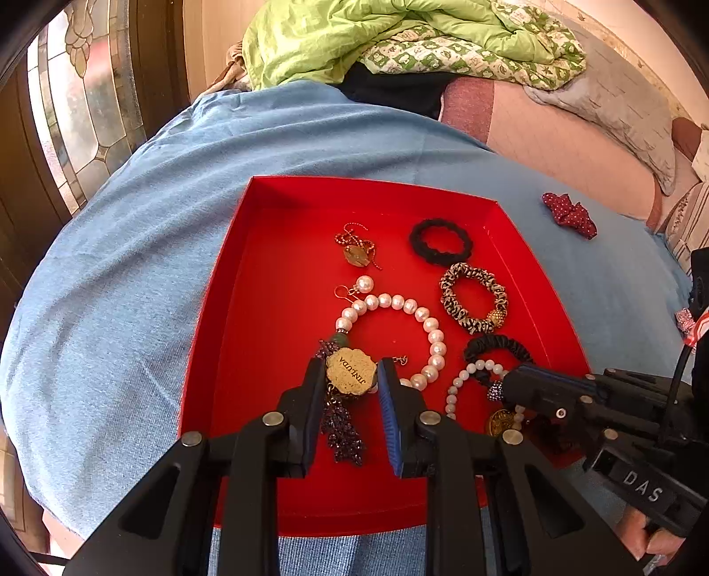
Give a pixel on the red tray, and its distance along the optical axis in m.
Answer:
(275,274), 0.183 m

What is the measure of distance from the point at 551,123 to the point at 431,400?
670 millimetres

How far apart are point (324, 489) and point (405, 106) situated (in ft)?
2.18

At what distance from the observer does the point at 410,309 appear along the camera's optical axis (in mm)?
172

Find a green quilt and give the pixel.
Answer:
(376, 35)

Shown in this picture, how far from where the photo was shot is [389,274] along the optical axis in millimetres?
197

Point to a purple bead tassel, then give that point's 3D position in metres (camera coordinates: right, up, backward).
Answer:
(343, 432), at (-0.004, -0.066, -0.121)

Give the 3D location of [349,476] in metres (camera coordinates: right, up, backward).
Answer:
(-0.002, -0.089, -0.113)

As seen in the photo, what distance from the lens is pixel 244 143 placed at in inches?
11.79

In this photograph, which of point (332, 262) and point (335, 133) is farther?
point (335, 133)

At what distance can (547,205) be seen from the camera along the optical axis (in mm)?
330

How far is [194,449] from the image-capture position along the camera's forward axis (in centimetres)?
6.0

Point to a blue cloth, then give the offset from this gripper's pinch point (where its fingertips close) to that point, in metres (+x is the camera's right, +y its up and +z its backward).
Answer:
(133, 247), offset (-0.186, 0.075, -0.043)

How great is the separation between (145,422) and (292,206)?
20.4 cm

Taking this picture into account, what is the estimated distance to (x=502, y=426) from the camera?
0.419 feet

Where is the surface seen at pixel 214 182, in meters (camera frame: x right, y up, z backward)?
(-0.144, 0.118, -0.240)

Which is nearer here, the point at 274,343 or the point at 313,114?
the point at 274,343

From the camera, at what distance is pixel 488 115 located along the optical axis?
0.44 m

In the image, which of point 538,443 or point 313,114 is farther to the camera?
point 313,114

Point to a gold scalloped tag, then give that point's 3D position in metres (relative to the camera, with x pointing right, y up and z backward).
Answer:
(351, 372), at (-0.001, -0.038, -0.131)

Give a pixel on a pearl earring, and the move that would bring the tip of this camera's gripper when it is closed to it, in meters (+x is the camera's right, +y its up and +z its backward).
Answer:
[361,285], offset (0.006, 0.041, -0.047)

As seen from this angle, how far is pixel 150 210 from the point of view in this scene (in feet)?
0.68

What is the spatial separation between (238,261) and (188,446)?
0.14 meters
